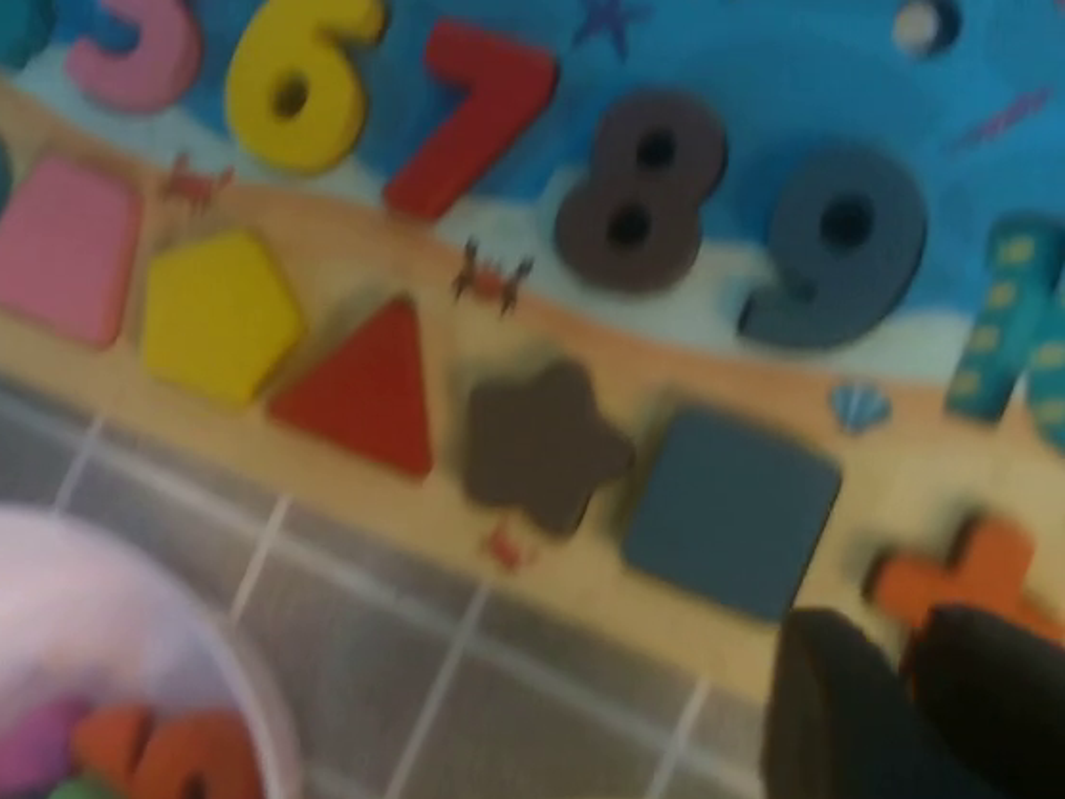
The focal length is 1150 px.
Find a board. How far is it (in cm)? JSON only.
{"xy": [926, 467], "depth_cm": 22.4}
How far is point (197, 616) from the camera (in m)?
0.24
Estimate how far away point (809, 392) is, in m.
0.23
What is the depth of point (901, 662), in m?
0.10
